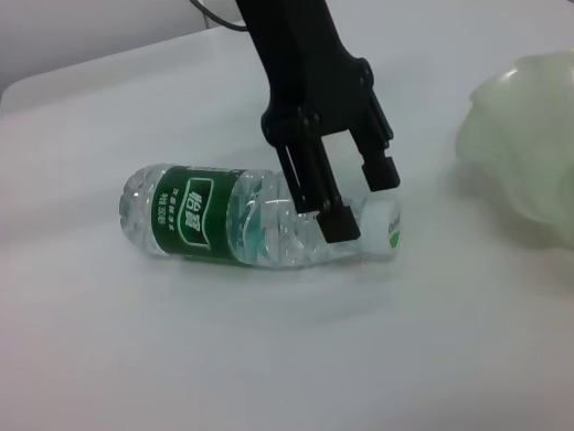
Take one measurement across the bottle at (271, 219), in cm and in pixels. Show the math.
Real span ≈ 18.2 cm
Opposite edges: (119, 206), (400, 230)
Span in pixels = sqrt((400 - 119)^2 + (230 - 206)^2) = 282 px
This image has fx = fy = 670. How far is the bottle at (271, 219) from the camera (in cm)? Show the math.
Depth = focal length * real span / span in pixels = 670 * 18.2 / 282 = 43.2 cm
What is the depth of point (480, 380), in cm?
33.1
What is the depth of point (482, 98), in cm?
44.9
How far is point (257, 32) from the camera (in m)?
0.32
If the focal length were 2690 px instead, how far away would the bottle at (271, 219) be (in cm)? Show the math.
Depth = focal length * real span / span in pixels = 2690 * 18.2 / 282 = 173.6 cm
